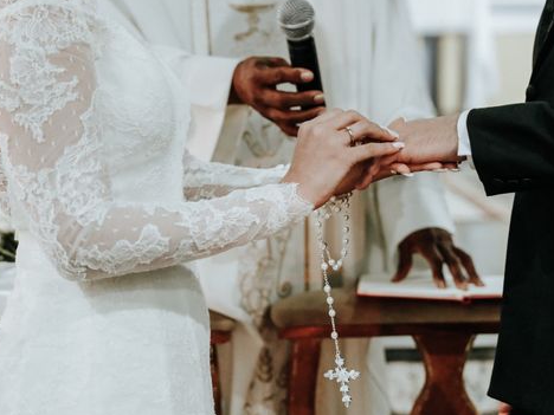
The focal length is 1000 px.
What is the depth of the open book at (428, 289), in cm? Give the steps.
Edges: (358, 283), (502, 289)
Actual span ~ 39.3 cm
Span in the image = sqrt((502 - 358)**2 + (289 - 283)**2) = 144 px
Depth = focal length * actual span / span in the image = 1000 * 39.3 / 144 = 272.9 cm
